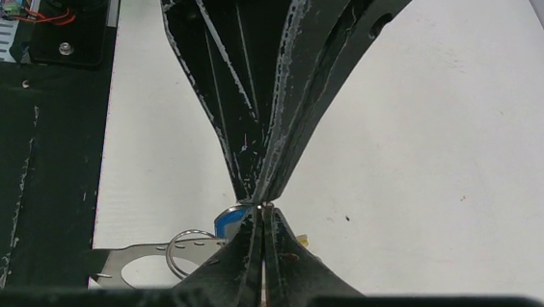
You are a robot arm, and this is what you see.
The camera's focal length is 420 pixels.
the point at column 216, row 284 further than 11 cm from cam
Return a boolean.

False

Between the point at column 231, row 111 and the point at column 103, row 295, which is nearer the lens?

The point at column 103, row 295

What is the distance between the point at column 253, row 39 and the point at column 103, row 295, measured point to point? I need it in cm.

11.7 cm

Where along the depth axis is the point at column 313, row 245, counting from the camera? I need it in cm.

41.2 cm

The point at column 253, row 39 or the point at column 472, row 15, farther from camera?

The point at column 472, row 15

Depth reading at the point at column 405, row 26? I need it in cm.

61.9 cm

